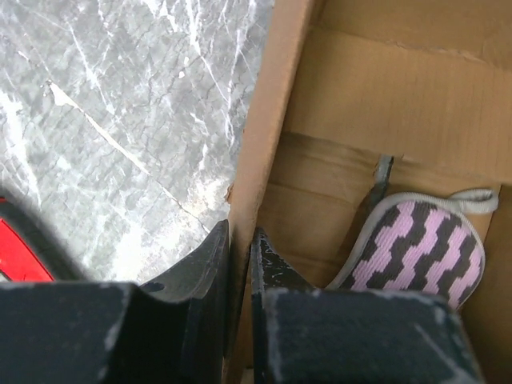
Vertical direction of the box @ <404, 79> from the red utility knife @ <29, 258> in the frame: up
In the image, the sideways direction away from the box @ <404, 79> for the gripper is left.
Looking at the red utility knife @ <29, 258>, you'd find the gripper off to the right in this shot.
